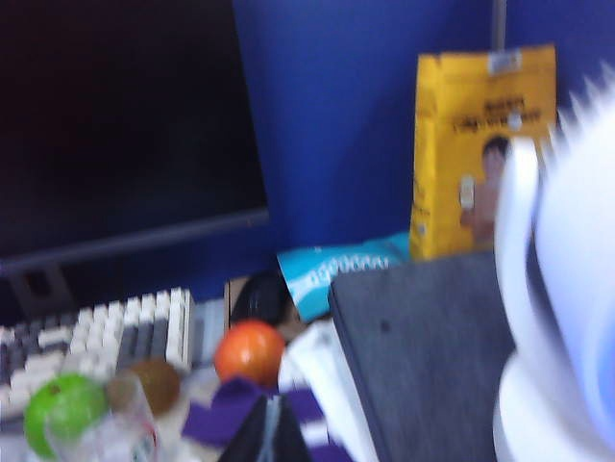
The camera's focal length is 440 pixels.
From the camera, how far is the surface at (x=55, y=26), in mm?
386mm

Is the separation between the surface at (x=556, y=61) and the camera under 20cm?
nope

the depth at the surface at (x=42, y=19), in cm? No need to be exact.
38cm

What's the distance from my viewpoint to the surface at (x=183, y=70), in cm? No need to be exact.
43cm

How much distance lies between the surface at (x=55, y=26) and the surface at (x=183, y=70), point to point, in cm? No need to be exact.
11cm

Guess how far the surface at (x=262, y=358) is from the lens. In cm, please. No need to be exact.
46cm

